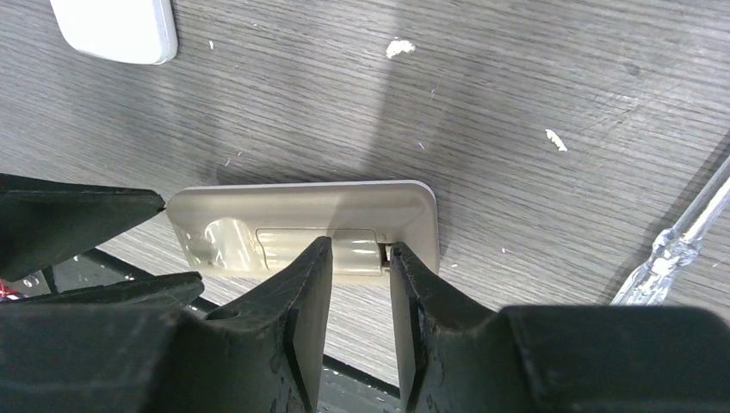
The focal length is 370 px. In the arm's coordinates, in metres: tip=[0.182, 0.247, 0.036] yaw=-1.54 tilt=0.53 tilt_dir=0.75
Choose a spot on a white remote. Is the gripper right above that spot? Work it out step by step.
White remote: pixel (120, 30)
Spot straight below the gripper: (364, 243)
Offset right in the picture ≈ -0.110 m
Offset up in the picture ≈ 0.077 m
Picture right, in the arm's axes = (cos(yaw), sin(yaw)) = (cos(-1.54), sin(-1.54)) = (0.031, -1.000)
Picture up, in the arm's axes = (-sin(yaw), cos(yaw)) = (1.000, 0.031)
Move = offset right × picture right + offset up × picture up = -0.110 × (0.031, -1.000) + 0.077 × (1.000, 0.031) = (0.074, 0.112) m
New position = tip + move = (0.182, 0.247) + (0.074, 0.112) = (0.256, 0.359) m
Length of the move = √(0.074² + 0.112²) = 0.134 m
Lined up (within 0.02 m)? 0.134 ≥ 0.02, so no
